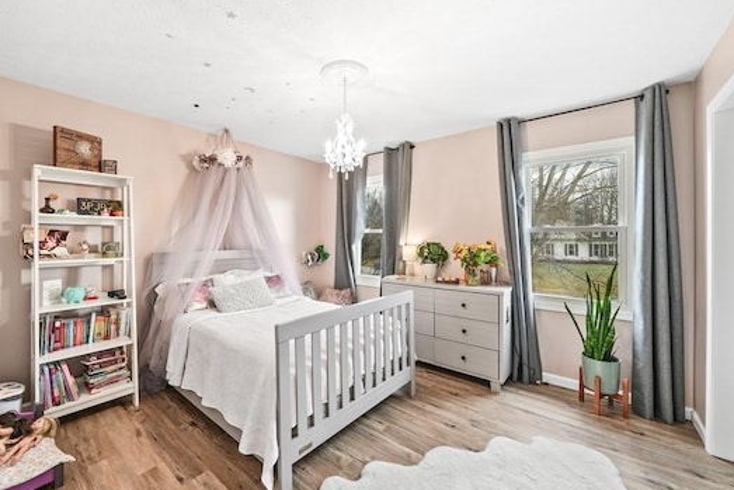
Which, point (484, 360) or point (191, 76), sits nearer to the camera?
point (191, 76)

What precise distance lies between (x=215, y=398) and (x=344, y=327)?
3.20ft

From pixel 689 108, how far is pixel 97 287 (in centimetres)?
477

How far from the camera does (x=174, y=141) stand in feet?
10.1

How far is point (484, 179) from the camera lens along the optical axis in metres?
3.46

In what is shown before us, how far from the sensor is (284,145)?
385 centimetres

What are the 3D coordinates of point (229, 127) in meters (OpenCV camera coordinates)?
(-1.41, -1.20, 3.22)

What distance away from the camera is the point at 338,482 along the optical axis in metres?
1.83

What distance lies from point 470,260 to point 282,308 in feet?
6.03

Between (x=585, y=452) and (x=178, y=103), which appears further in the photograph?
(x=178, y=103)

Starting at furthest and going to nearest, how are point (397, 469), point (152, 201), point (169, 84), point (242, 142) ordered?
point (242, 142) → point (152, 201) → point (169, 84) → point (397, 469)

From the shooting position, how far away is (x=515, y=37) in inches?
76.2

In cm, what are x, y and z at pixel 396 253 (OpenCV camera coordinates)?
(33, 9, 399)

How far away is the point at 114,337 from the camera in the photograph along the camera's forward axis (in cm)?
245

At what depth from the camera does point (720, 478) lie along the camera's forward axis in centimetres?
207

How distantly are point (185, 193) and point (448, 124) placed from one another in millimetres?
2706

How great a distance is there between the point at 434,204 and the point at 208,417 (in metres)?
2.94

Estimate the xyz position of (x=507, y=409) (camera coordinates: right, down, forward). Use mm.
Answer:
(1074, 1276, 2734)

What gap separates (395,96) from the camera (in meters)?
2.66

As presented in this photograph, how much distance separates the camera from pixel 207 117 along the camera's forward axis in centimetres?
294

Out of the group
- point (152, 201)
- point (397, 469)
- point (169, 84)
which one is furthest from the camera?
point (152, 201)

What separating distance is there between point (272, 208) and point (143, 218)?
1.49m

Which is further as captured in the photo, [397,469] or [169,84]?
[169,84]
